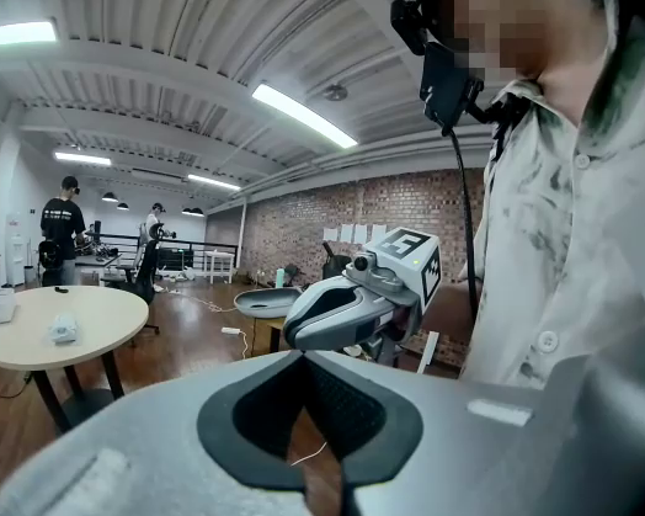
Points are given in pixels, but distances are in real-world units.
What is the direct line distance between the spot at pixel (229, 299) and the spot at pixel (163, 121)?

11.0 ft

the depth at the spot at pixel (300, 230)?

11.9 ft

From where this photo was taken, how far away is the spot at pixel (404, 333)?

0.6 ft

The spot at pixel (405, 168) is how far from the spot at pixel (293, 260)?

8.4 ft

From this vantage point, how far off is the spot at pixel (405, 168)?

7.6 ft

Can you see whether the spot at pixel (229, 299) or the spot at pixel (276, 304) is farther from the camera?

the spot at pixel (229, 299)

i need the depth for the spot at pixel (293, 260)

12.3 ft

How far apart, point to point, are the spot at pixel (404, 333) and the spot at pixel (300, 230)?

11.6 ft

